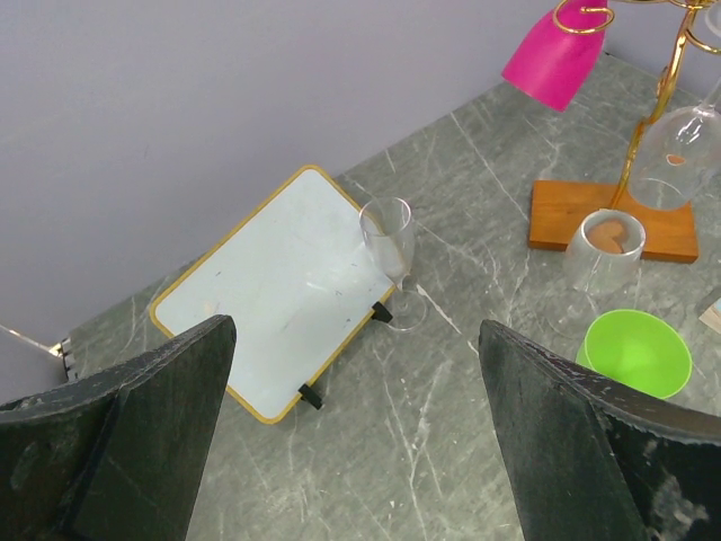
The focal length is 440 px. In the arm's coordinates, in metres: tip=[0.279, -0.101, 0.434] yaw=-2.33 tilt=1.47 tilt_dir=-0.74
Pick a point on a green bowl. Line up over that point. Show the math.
Green bowl: at (629, 346)
Going straight down, the gripper lands at: (431, 499)
Offset right in the image ≈ 0.210 m
Offset up in the image ≈ 0.120 m
Image right, in the arm's axes = (cos(yaw), sin(yaw)) = (cos(-2.33), sin(-2.33)) = (-0.688, -0.725)
Image up, in the arm's axes = (-sin(yaw), cos(yaw)) = (0.725, -0.688)
Move = offset right × image right + offset up × image up = 0.210 × (-0.688, -0.725) + 0.120 × (0.725, -0.688) = (-0.057, -0.235) m
Goal = tip + move = (0.279, -0.101) + (-0.057, -0.235) = (0.222, -0.336) m
Length of the move = √((-0.057)² + (-0.235)²) = 0.242 m
Lined up to begin with (within 0.02 m)? 0.242 ≥ 0.02, so no
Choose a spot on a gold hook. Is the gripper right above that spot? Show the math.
Gold hook: at (567, 30)
Going straight down, the gripper lands at: (431, 499)
Offset right in the image ≈ 0.174 m
Offset up in the image ≈ 0.364 m
Image right, in the arm's axes = (cos(yaw), sin(yaw)) = (cos(-2.33), sin(-2.33)) = (-0.688, -0.725)
Image up, in the arm's axes = (-sin(yaw), cos(yaw)) = (0.725, -0.688)
Move = offset right × image right + offset up × image up = 0.174 × (-0.688, -0.725) + 0.364 × (0.725, -0.688) = (0.144, -0.377) m
Goal = tip + move = (0.279, -0.101) + (0.144, -0.377) = (0.423, -0.478) m
Length of the move = √(0.144² + (-0.377)²) = 0.404 m
Lined up (within 0.02 m)? 0.404 ≥ 0.02, so no
